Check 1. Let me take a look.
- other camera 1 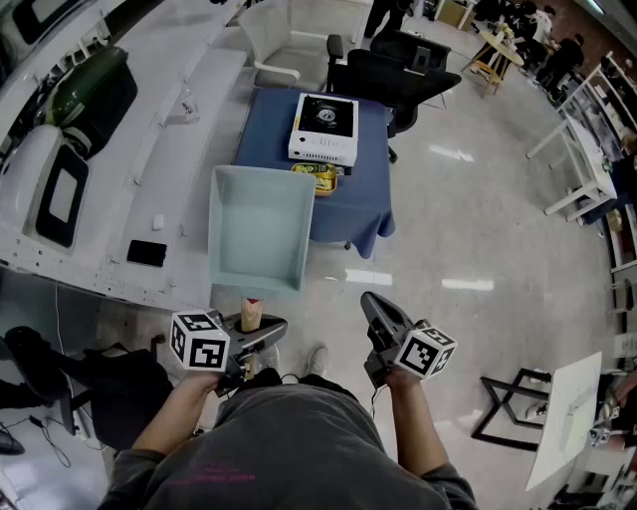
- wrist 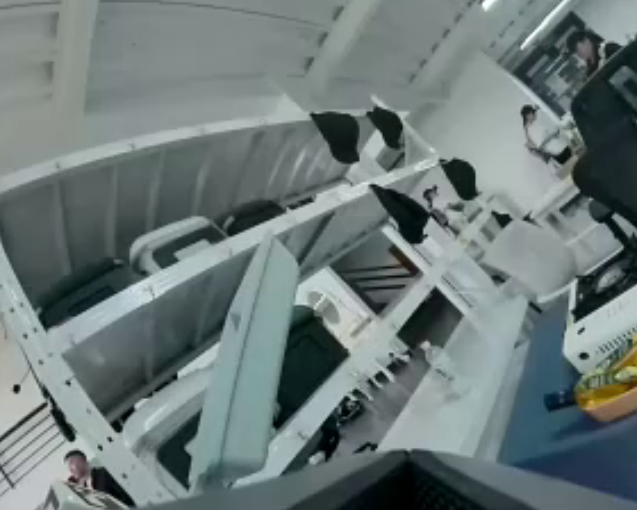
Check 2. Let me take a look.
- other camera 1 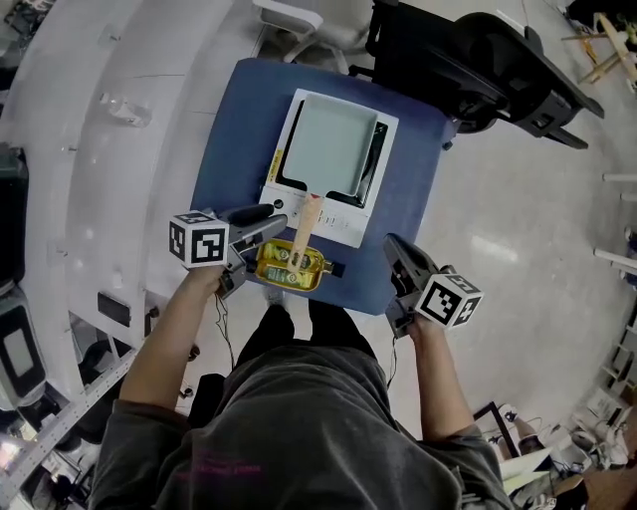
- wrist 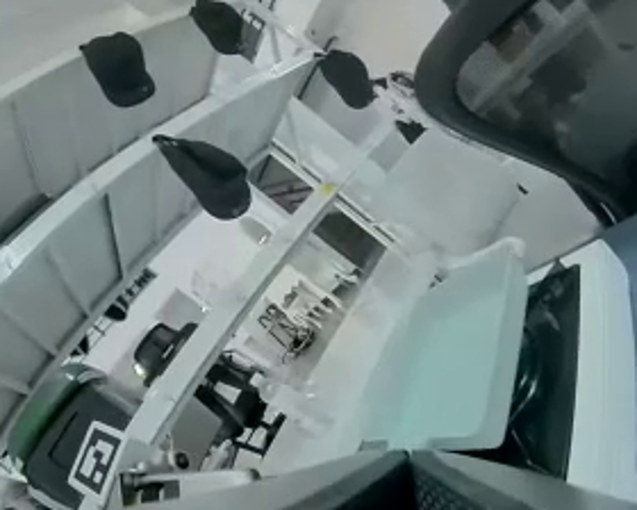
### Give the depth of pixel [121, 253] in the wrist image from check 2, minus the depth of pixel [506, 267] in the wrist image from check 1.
-0.27m.

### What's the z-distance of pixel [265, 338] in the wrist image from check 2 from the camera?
4.34m.

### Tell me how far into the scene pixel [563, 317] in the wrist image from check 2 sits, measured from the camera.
0.25m.

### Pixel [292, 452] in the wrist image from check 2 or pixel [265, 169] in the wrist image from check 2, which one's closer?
Pixel [292, 452] in the wrist image from check 2.

